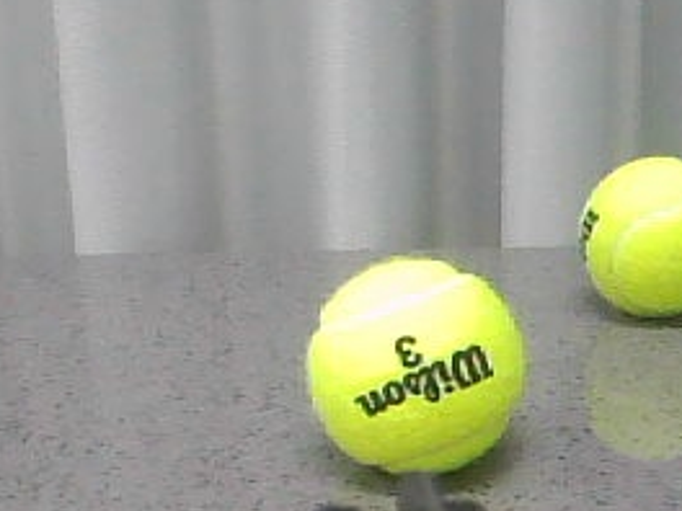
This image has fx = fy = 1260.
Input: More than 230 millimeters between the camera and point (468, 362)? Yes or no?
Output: yes
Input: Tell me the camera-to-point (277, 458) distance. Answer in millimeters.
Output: 419 millimeters
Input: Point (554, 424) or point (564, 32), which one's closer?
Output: point (554, 424)
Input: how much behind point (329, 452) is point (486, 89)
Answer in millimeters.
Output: 248 millimeters
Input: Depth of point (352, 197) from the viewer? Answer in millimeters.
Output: 671 millimeters
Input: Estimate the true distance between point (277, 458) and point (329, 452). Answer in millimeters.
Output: 17 millimeters
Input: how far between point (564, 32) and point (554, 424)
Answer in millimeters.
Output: 274 millimeters
